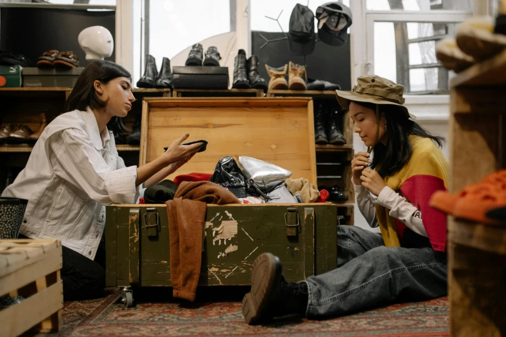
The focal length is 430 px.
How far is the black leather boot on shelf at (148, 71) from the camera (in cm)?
281.2
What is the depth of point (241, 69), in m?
2.81
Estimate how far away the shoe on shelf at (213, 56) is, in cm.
279.8
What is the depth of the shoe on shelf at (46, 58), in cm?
269.7
